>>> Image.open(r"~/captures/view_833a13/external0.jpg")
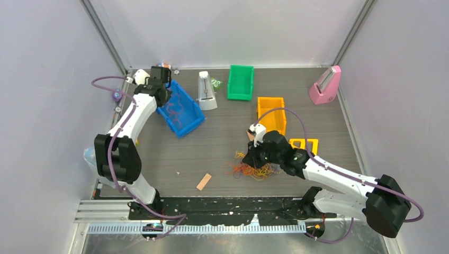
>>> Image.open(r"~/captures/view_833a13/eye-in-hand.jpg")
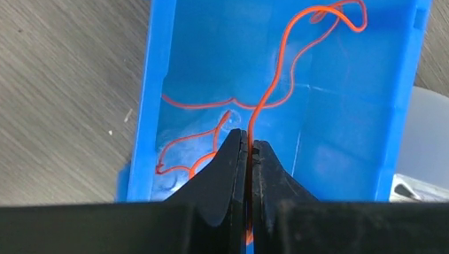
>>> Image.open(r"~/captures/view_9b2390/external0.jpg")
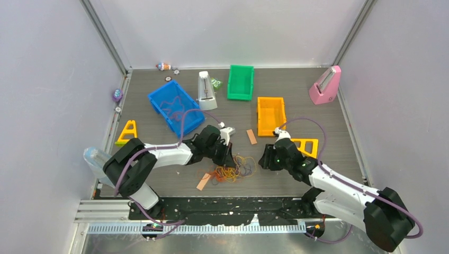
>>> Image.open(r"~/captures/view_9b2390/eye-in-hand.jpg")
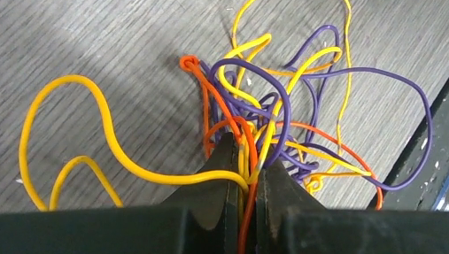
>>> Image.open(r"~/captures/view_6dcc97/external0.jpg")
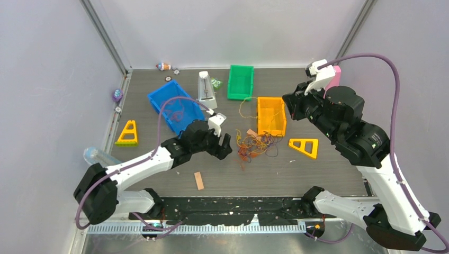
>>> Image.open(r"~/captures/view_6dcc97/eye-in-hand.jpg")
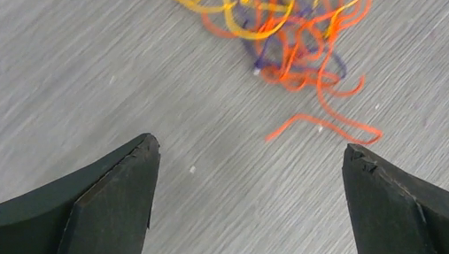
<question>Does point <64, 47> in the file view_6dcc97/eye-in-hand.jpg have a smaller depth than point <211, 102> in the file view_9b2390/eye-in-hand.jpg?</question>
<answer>no</answer>
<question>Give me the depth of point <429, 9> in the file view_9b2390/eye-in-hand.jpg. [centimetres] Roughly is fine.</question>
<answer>approximately 23 centimeters</answer>
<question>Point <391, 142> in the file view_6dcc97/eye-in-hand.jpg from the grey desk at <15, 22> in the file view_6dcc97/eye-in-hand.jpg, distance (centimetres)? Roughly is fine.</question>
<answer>approximately 27 centimeters</answer>
